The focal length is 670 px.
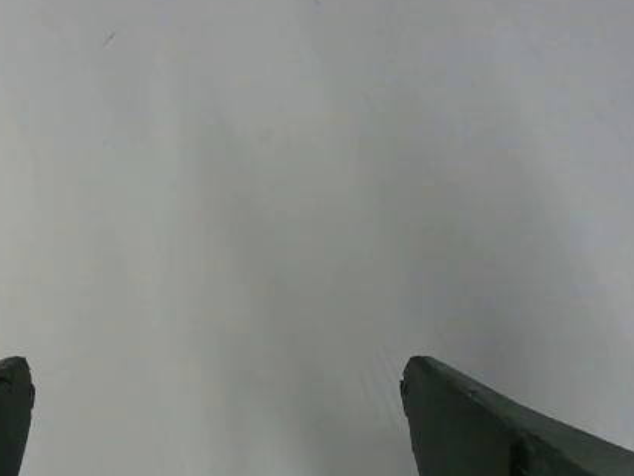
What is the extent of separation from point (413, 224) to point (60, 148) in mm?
191

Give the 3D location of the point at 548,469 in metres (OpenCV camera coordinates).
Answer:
(0.029, 0.030, 0.088)

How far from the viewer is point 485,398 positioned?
117 mm

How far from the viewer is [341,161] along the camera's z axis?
0.313m

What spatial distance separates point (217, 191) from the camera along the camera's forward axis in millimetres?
321

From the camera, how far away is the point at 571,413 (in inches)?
10.36

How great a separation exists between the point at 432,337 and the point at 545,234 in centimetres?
6.1

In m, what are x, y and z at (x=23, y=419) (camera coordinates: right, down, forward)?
(-0.065, 0.041, 0.139)

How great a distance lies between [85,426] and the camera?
0.300 meters

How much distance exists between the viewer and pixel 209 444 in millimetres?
287

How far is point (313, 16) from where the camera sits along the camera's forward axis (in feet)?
1.108

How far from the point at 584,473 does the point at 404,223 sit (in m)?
0.216

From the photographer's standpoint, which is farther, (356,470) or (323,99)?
(323,99)

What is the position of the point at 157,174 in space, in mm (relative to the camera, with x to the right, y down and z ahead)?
(-81, -32, 331)

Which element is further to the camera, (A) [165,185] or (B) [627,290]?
(A) [165,185]

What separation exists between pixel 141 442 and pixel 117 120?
6.56 inches

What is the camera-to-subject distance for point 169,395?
0.972ft

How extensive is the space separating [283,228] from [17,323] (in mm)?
147

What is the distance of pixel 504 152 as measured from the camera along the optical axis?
11.72 inches

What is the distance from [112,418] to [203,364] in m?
0.052

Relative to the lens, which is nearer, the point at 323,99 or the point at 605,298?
the point at 605,298
